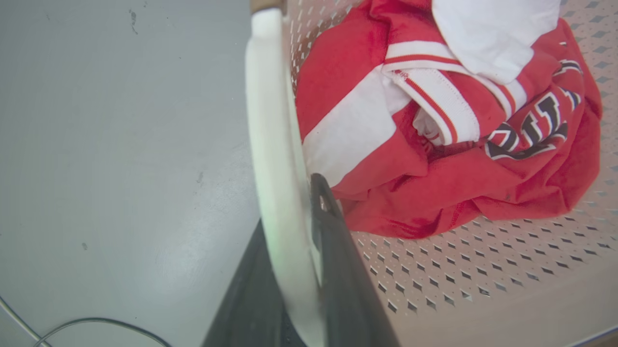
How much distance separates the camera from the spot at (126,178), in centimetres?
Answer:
38.7 centimetres
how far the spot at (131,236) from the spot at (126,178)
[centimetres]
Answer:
10.2 centimetres
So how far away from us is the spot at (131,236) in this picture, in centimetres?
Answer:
39.6 centimetres
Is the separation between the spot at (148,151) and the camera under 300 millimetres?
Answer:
no
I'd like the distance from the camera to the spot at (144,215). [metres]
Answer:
0.396 metres
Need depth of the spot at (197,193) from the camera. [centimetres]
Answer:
39.8 centimetres
